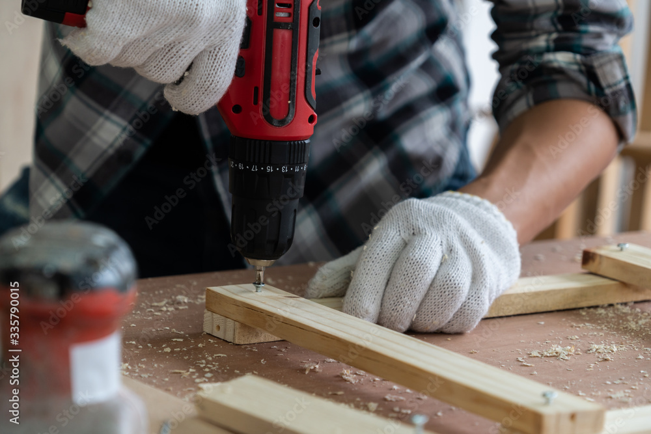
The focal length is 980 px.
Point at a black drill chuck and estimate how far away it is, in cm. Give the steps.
Location: (265, 194)
Opposite edges: (258, 259), (271, 141)
Apparent span = √((271 - 258)² + (259 - 141)²) = 119 px
Real span ≈ 8.2 cm
Depth = focal length × real span / apparent span = 980 × 8.2 / 119 = 67.5 cm
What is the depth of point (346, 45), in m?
0.911
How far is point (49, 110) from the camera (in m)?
0.922
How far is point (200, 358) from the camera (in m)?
0.672
